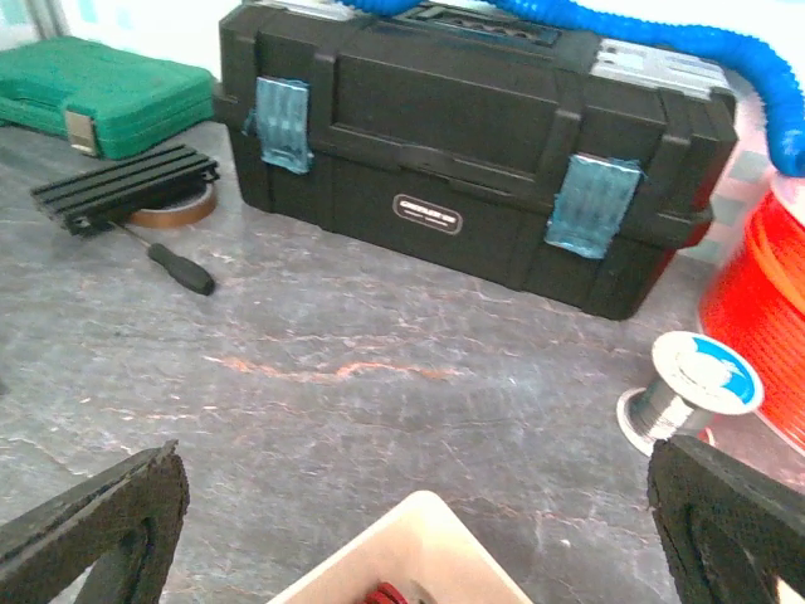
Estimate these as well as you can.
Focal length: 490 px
How far must the jaws travel forward to reach the level of the screwdriver? -> About 27.9 centimetres
Tell me if the screwdriver is further right than the fingers. Return a boolean. -> False
